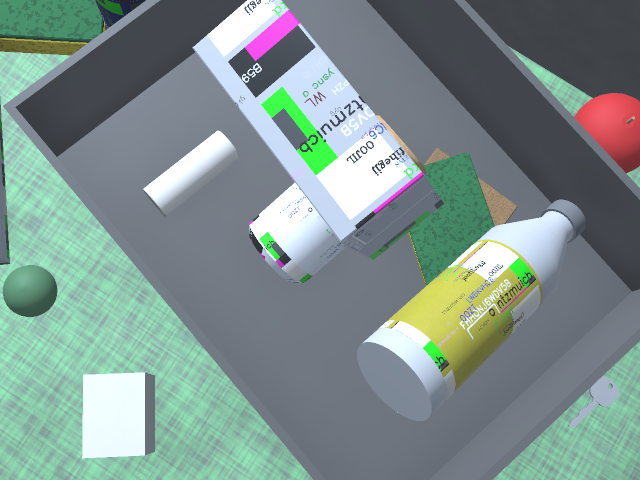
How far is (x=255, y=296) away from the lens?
2.236 feet

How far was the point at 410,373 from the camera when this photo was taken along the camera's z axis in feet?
1.689

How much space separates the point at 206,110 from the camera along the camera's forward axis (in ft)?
2.327

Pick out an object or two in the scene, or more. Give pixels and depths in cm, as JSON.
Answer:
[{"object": "box", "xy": [318, 127], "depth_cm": 51.0}, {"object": "cylinder", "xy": [191, 173], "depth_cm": 67.0}]

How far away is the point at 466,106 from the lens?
719mm

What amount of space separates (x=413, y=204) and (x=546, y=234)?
11.4cm

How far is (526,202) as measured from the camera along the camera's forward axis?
2.332 feet

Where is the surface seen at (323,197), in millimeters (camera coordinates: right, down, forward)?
(2, -25, 503)

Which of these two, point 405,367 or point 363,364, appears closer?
point 405,367

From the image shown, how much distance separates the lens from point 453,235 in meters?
0.641

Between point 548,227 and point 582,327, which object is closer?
point 548,227

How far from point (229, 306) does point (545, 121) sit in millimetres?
280

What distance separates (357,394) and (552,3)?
822mm

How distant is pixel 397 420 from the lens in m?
0.669

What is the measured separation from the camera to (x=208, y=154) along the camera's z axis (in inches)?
26.49

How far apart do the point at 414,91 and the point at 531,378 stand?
25.6 centimetres

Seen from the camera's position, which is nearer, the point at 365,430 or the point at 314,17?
the point at 365,430

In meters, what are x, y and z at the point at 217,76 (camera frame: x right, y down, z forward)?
(-0.064, -0.102, 0.531)
